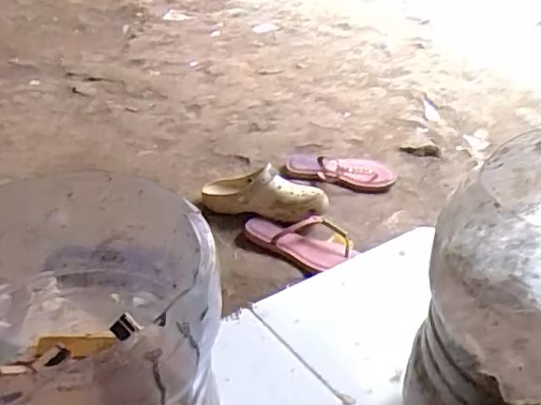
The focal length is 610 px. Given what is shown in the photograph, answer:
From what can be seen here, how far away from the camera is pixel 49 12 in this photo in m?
2.38

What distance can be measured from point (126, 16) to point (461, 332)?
191.8 cm

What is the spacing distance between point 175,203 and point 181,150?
825 mm

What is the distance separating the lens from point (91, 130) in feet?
4.70

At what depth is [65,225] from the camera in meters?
0.58

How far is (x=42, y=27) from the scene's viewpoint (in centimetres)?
231.8

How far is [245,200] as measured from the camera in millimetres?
1122

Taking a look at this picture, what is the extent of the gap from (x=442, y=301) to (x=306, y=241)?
0.56m

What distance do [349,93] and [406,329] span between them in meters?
0.90

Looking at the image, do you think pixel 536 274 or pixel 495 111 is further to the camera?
pixel 495 111

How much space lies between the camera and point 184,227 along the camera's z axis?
570 mm

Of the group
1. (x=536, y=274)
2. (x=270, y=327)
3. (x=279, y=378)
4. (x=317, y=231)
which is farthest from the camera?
(x=317, y=231)

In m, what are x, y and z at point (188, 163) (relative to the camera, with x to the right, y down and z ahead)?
(-0.183, -0.087, 1.341)

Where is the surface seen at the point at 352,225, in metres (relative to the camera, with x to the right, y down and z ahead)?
(0.154, 0.043, 1.138)

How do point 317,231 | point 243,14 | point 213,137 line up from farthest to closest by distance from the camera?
point 243,14, point 213,137, point 317,231

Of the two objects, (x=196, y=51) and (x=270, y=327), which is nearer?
(x=270, y=327)

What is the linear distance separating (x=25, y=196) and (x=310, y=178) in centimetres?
75.1

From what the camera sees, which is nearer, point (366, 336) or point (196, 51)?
point (366, 336)

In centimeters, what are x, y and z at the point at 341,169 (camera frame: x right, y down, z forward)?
(14.2, -6.6, 121.6)

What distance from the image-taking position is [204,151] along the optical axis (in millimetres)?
1352

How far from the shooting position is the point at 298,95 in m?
1.62

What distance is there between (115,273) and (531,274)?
0.38m

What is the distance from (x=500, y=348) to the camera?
18.30 inches
